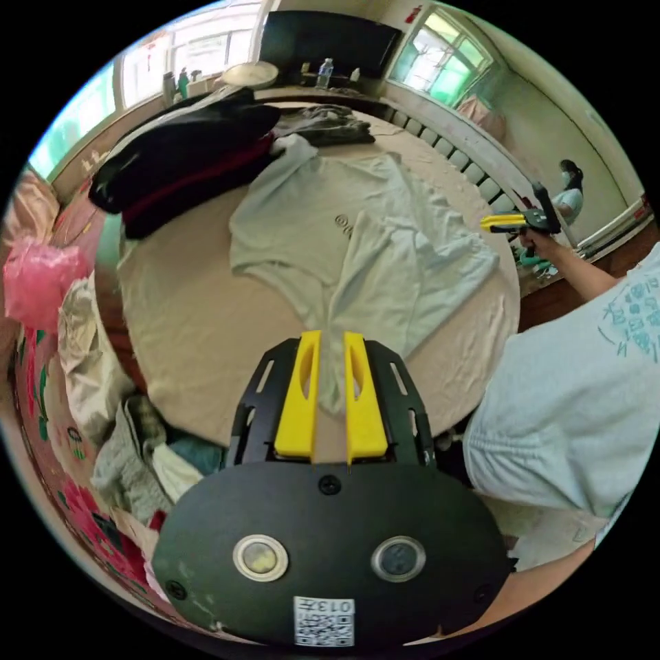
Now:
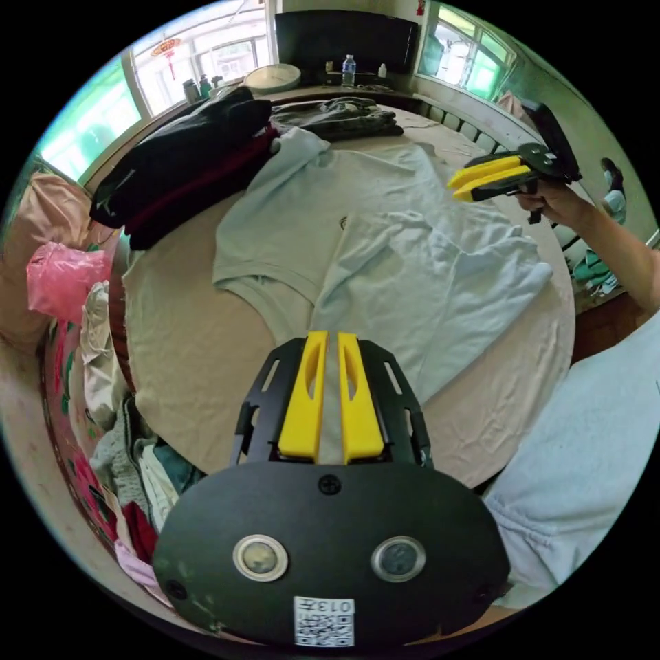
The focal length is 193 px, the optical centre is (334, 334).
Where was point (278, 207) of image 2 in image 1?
[281, 205]
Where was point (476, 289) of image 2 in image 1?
[441, 274]
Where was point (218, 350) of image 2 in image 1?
[245, 327]
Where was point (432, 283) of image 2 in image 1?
[407, 268]
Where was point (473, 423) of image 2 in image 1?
[448, 368]
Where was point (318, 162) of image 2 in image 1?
[309, 167]
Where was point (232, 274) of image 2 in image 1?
[251, 260]
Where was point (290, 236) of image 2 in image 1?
[297, 230]
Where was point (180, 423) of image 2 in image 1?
[207, 404]
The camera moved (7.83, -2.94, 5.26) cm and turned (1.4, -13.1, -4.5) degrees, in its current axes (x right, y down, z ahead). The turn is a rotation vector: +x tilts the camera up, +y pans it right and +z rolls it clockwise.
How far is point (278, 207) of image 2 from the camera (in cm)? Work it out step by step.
In image 1: (281, 205)
Lens distortion: too large to triangulate
Estimated depth ≈ 25.0 cm
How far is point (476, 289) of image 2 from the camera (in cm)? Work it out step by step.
In image 1: (441, 274)
Lens distortion: too large to triangulate
Estimated depth ≈ 22.5 cm
